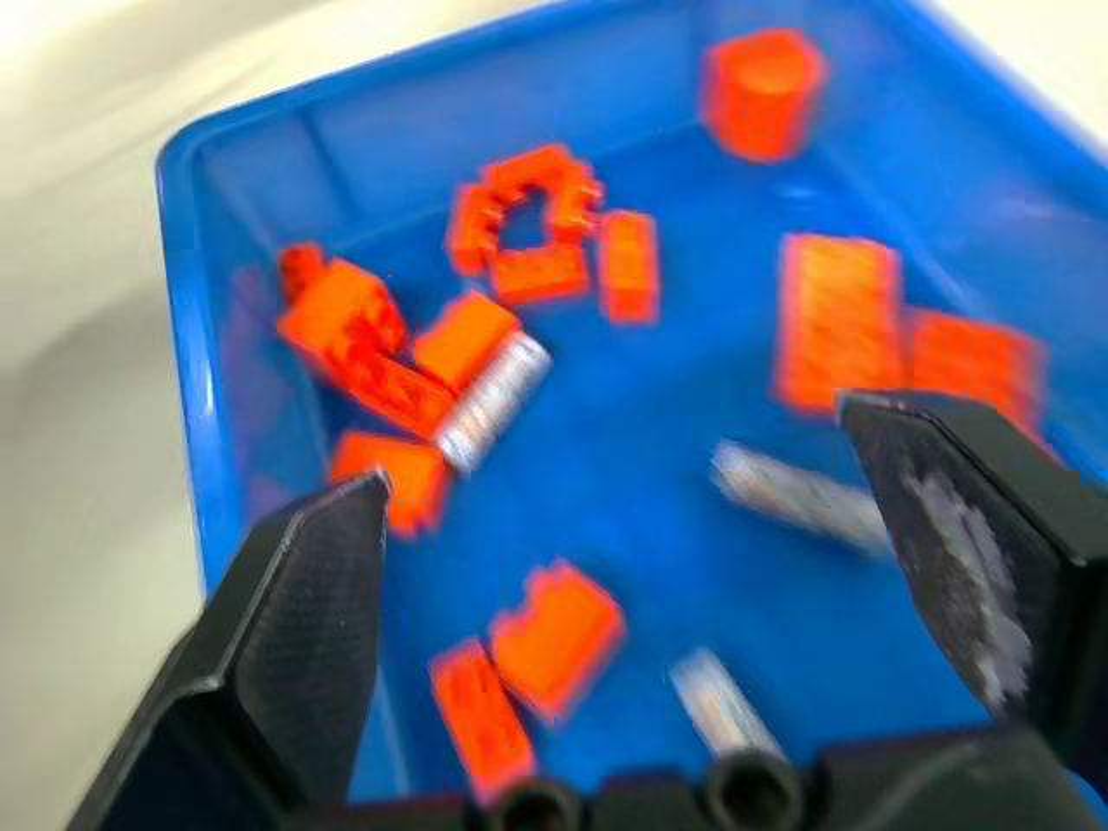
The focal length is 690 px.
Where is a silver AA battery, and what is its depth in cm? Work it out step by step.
Location: (809, 501)
Edges: (793, 523), (812, 473)
Size in the image = √((812 - 793)² + (523 - 473)²) = 53 px
True size ≈ 1.5 cm
Distance from the camera = focal length · true size / size in the image = 690 · 1.5 / 53 = 19.5 cm
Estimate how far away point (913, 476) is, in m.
0.082
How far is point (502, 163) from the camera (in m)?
0.248
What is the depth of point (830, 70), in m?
0.231
